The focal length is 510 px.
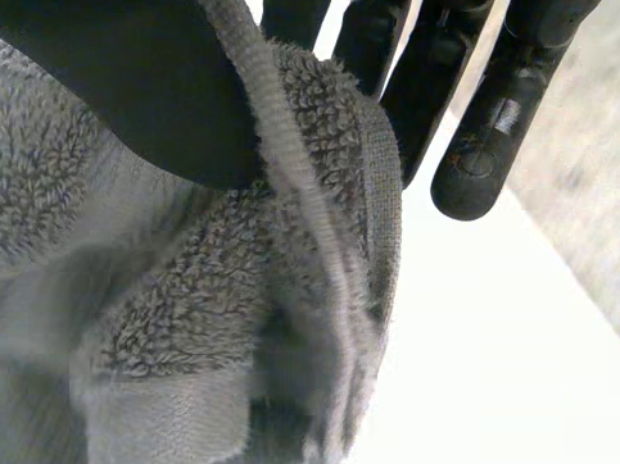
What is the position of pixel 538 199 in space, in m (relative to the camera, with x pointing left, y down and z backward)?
(-0.280, -0.040, -0.616)

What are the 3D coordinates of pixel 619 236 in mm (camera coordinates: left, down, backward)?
(-352, 5, -571)

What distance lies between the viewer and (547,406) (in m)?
0.468

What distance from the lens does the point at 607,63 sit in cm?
54.2

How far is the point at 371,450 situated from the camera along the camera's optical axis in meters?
0.361

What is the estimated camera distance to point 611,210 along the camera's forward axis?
1.869ft

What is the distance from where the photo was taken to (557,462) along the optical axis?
439 millimetres

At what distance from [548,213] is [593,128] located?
0.111m

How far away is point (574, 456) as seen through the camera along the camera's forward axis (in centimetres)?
45.4

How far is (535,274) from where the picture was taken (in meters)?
0.569

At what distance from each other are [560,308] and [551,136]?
0.201 meters

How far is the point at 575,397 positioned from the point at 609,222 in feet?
0.680

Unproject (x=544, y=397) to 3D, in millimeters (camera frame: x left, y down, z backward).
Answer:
(-217, 153, -472)

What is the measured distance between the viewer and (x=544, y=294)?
558mm

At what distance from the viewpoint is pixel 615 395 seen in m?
0.533

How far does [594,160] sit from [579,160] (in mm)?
16

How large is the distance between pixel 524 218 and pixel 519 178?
0.050 metres

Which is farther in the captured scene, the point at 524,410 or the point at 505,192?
the point at 505,192

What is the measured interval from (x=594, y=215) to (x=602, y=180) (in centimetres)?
4.3
